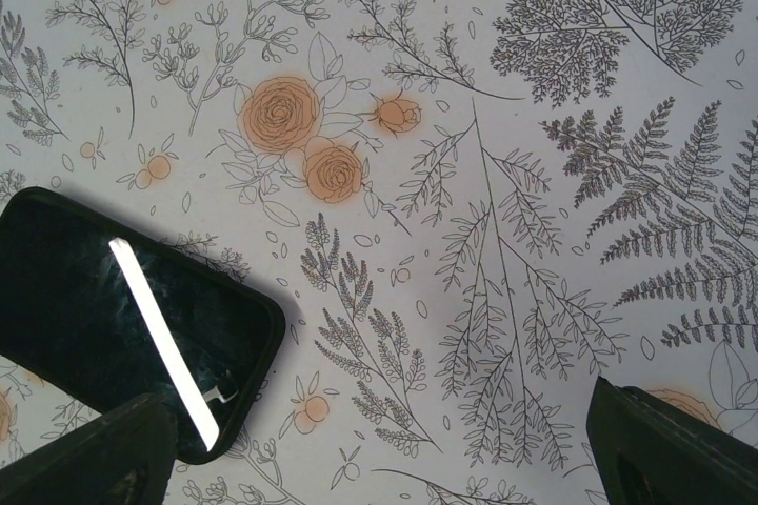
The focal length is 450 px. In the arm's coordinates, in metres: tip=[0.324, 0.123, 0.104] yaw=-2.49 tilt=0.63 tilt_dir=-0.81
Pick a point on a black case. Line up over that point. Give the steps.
Black case: pixel (36, 194)
Spot straight below the gripper: (412, 379)
Error right in the picture ~ -0.177 m
Error up in the picture ~ 0.086 m
Picture right, in the arm's axes = (cos(yaw), sin(yaw)) = (cos(-2.49), sin(-2.49)) = (-0.795, -0.606)
Picture up, in the arm's axes = (-sin(yaw), cos(yaw)) = (0.606, -0.795)
Move = error right * picture right + error up * picture up = -0.177 * (-0.795, -0.606) + 0.086 * (0.606, -0.795) = (0.193, 0.039) m
Goal = tip + move = (0.324, 0.123) + (0.193, 0.039) = (0.517, 0.162) m
Length of the move = sqrt(0.193**2 + 0.039**2) = 0.197 m
Lined up already (within 0.02 m)? 0.197 >= 0.02, so no
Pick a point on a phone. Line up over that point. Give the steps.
Phone: pixel (67, 270)
Spot straight below the gripper: (412, 379)
Error right in the picture ~ -0.157 m
Error up in the picture ~ 0.048 m
Picture right, in the arm's axes = (cos(yaw), sin(yaw)) = (cos(-2.49), sin(-2.49)) = (-0.795, -0.606)
Picture up, in the arm's axes = (-sin(yaw), cos(yaw)) = (0.606, -0.795)
Move = error right * picture right + error up * picture up = -0.157 * (-0.795, -0.606) + 0.048 * (0.606, -0.795) = (0.154, 0.057) m
Goal = tip + move = (0.324, 0.123) + (0.154, 0.057) = (0.478, 0.180) m
Length of the move = sqrt(0.154**2 + 0.057**2) = 0.164 m
Lined up already (within 0.02 m)? 0.164 >= 0.02, so no
